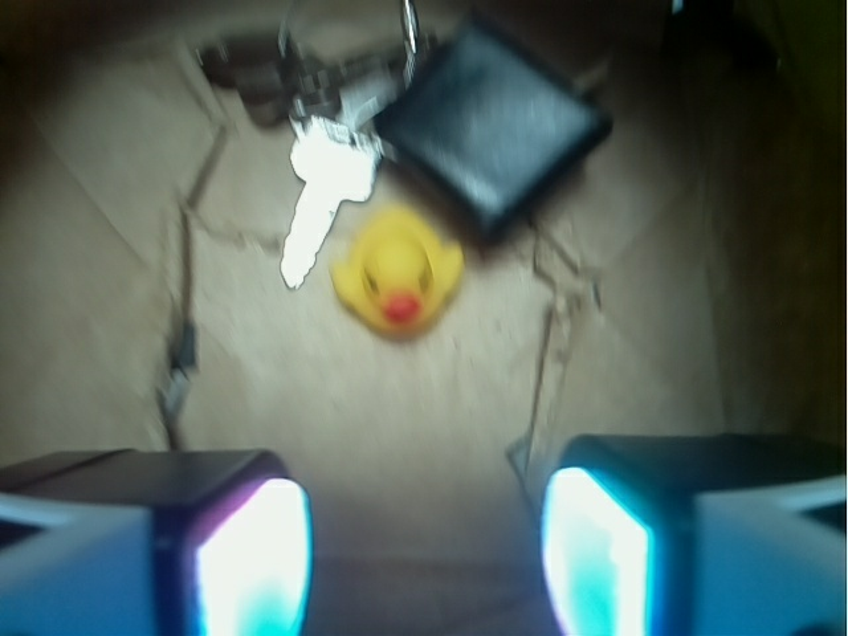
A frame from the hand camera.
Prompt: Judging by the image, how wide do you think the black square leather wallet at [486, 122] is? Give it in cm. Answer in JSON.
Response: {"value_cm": 4.7}

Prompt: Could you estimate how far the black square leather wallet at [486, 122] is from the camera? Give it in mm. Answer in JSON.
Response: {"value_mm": 113}

